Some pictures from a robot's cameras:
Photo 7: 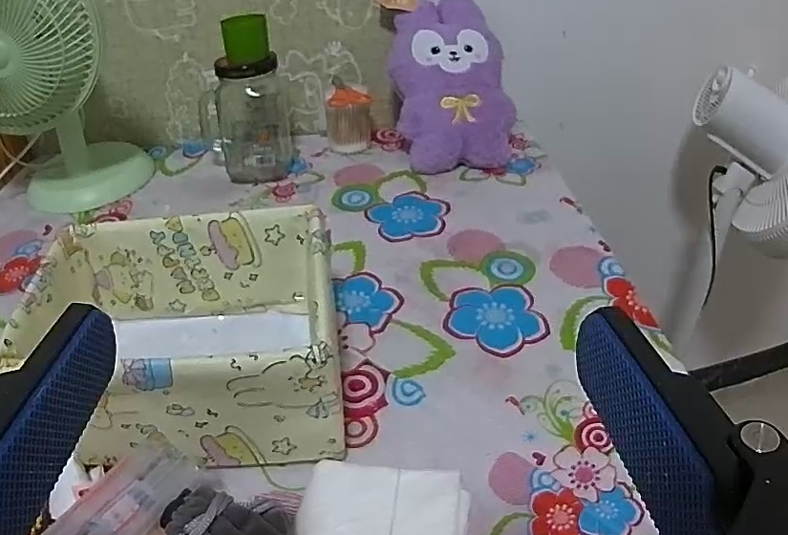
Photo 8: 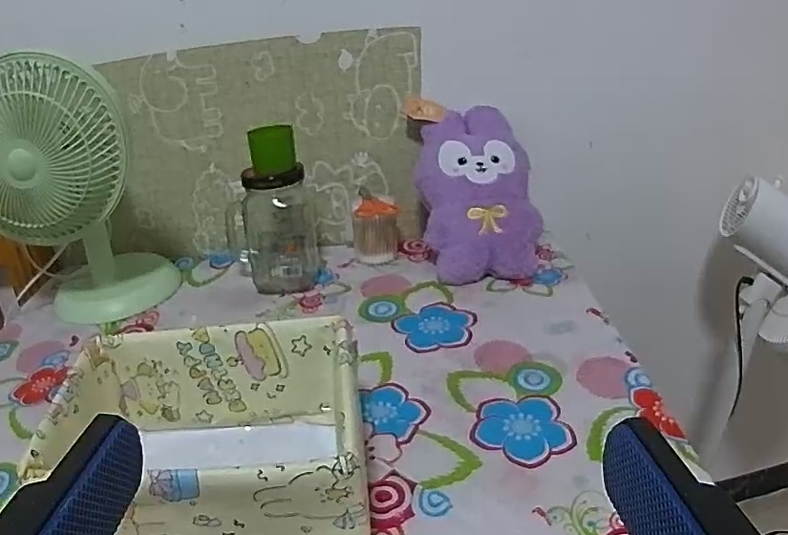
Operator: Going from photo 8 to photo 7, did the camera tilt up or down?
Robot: down
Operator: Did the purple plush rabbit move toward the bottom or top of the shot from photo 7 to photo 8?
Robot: bottom
